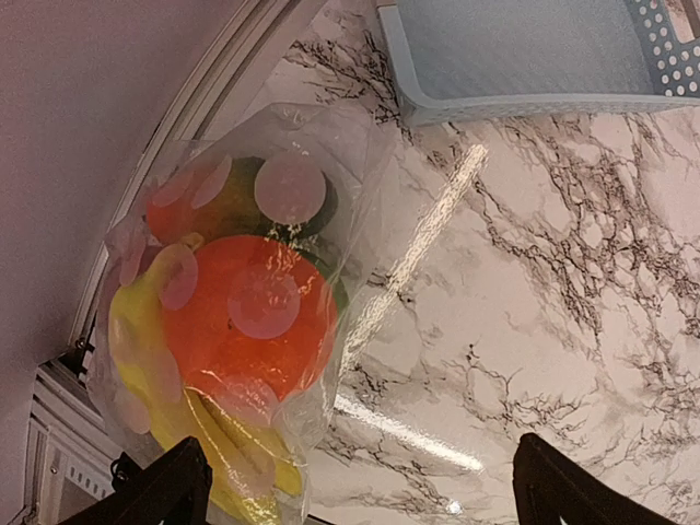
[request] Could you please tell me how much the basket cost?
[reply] Sorry, I can't tell its price.
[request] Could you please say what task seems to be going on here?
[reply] The gripper may be about to pick up the bag of fruit-like items, perhaps to put it in the basket.
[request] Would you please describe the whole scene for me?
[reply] A clear plastic bag with pale dots lies on a white, dark-veined marble-patterned surface, holding red-orange, green and yellow fruit-like items. A pale blue-grey basket is at the top right, and metal rails run along the left side. Two dark gripper tips show at the bottom edge.
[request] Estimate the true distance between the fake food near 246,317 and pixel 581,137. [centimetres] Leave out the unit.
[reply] 30.0
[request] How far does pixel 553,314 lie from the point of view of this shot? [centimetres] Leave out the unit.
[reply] 28.5
